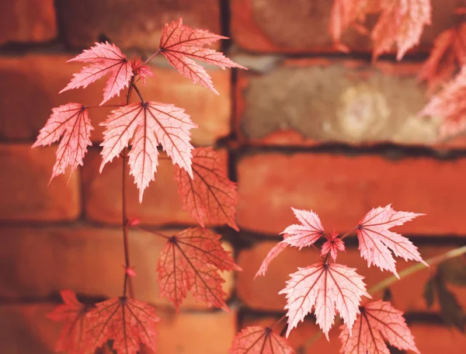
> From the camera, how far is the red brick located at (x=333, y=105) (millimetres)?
587mm.
